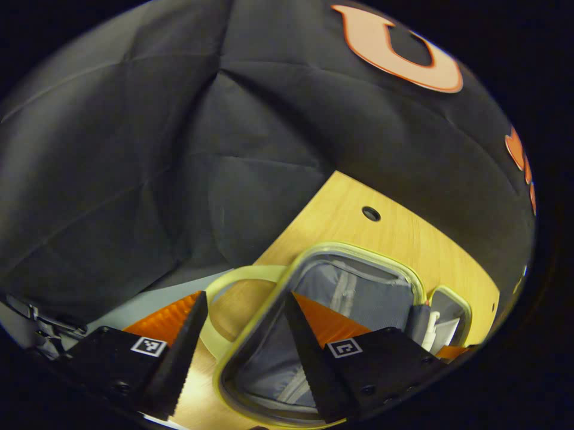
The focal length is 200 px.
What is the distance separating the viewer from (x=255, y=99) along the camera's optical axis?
45.0cm

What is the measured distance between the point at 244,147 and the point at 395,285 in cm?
57.1

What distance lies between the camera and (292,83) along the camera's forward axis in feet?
1.295

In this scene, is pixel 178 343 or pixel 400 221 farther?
pixel 400 221

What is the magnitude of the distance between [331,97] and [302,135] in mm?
169

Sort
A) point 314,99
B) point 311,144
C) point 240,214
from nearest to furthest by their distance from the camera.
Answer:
point 314,99
point 311,144
point 240,214

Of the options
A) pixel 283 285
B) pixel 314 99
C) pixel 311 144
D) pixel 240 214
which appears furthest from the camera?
pixel 240 214

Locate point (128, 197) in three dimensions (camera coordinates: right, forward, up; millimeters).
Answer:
(-441, 403, 59)

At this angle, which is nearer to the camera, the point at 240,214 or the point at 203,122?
the point at 203,122

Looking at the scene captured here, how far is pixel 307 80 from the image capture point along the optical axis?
0.376 metres

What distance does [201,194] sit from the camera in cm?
63.4

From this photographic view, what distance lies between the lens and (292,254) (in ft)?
1.007

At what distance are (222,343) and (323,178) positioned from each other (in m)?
0.589

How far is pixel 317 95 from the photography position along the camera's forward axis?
0.407m

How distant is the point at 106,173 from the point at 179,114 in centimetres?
26.4

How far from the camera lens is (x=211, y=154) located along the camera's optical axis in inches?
21.82

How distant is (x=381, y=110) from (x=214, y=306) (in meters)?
0.550

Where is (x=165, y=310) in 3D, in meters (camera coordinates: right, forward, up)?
(-0.073, 0.089, -0.070)

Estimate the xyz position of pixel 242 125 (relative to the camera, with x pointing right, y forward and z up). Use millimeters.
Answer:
(-120, 505, 308)

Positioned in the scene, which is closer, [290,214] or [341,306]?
[341,306]

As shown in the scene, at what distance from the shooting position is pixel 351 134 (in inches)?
17.85

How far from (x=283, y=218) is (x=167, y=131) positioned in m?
0.527

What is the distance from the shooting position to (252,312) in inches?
7.74
